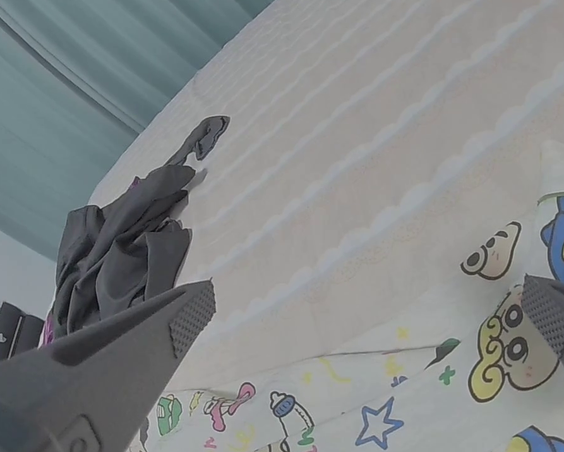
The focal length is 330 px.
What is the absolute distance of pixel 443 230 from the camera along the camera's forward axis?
195 millimetres

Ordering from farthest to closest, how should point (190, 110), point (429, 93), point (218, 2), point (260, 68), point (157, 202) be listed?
point (218, 2)
point (190, 110)
point (260, 68)
point (157, 202)
point (429, 93)

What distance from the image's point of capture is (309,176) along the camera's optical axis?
1.072ft

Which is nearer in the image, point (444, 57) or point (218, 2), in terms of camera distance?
point (444, 57)

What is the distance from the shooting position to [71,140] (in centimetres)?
169.8

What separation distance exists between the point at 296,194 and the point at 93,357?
278 mm

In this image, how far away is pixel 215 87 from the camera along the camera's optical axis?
32.09 inches

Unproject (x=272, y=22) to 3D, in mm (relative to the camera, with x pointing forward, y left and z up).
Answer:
(764, 46, 526)

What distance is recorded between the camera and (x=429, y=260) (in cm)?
19.6

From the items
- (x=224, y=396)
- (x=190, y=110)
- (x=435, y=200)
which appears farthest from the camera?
(x=190, y=110)

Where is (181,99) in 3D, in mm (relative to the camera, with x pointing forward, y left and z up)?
(1078, 361, 412)

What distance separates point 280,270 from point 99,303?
299mm

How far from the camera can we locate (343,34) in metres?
0.415

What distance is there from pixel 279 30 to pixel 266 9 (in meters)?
0.369

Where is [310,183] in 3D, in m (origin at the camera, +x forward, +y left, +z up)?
(0.320, -0.027, 0.040)

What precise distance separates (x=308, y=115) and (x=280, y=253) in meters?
0.174

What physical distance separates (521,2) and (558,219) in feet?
0.761

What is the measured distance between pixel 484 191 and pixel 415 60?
172 millimetres

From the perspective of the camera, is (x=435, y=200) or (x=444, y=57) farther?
(x=444, y=57)

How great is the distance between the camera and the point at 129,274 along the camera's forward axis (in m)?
0.446

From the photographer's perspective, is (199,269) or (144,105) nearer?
(199,269)

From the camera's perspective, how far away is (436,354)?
0.526 ft

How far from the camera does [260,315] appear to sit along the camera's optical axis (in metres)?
0.296
